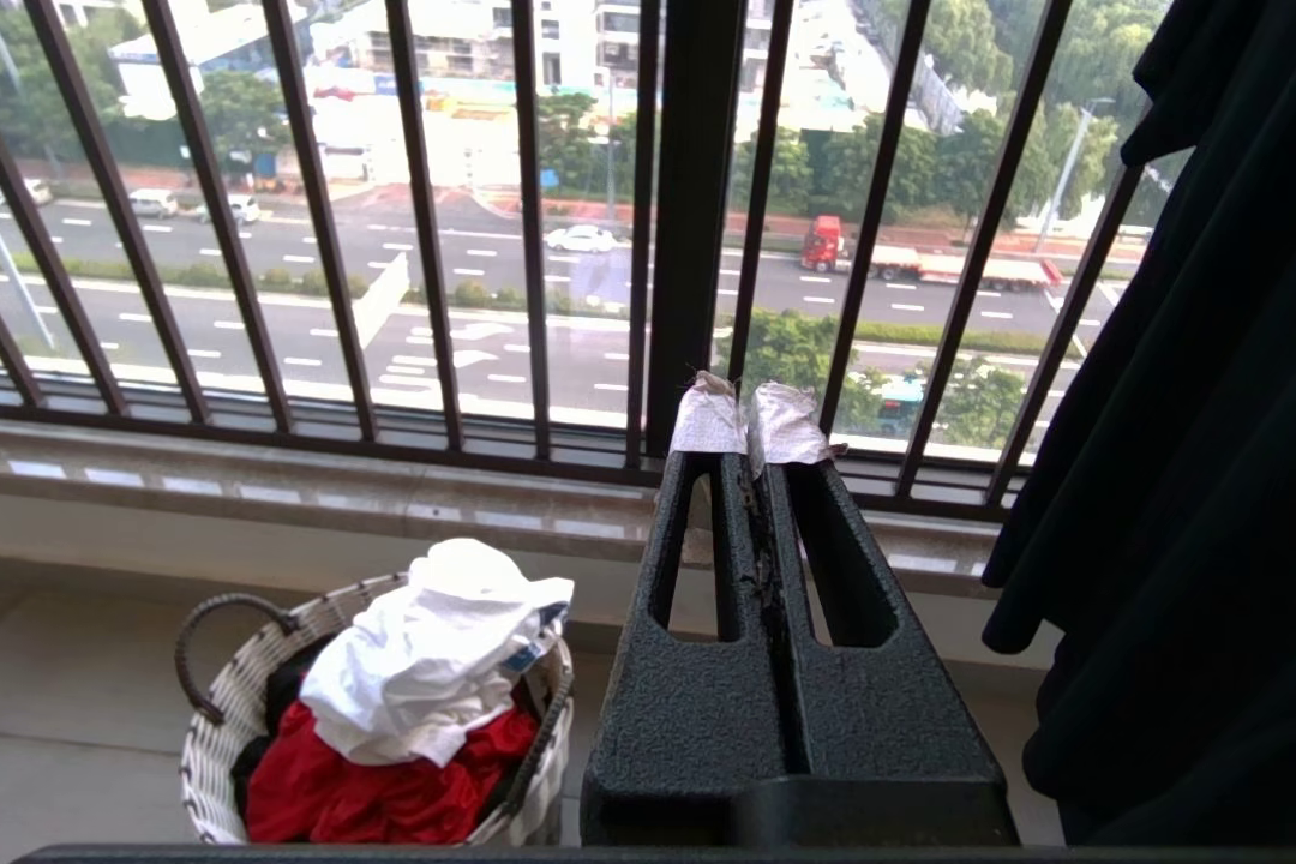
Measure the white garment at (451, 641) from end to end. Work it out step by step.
True size ≈ 24.3 cm
Edges: (341, 752), (520, 573)
Apparent size = sqrt((520 - 341)^2 + (752 - 573)^2) = 253 px
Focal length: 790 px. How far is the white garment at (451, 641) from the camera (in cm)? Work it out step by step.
Depth = focal length * true size / apparent size = 790 * 24.3 / 253 = 75.9 cm
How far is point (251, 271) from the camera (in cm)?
103.0
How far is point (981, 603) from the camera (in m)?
1.12
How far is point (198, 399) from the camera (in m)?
1.14
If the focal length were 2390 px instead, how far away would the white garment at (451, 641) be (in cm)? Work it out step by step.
Depth = focal length * true size / apparent size = 2390 * 24.3 / 253 = 229.6 cm
